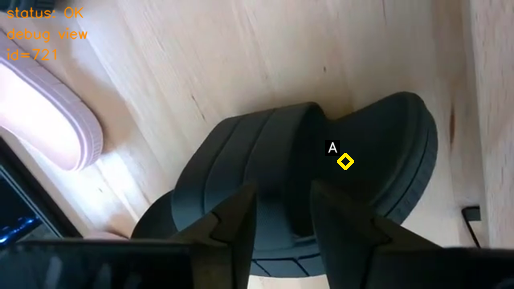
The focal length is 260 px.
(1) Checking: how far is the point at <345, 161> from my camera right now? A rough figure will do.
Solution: Around 12 centimetres.
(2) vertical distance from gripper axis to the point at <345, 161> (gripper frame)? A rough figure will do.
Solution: 1 centimetre up.
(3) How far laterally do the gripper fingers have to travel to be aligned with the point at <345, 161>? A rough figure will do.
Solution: 3 centimetres to the right.
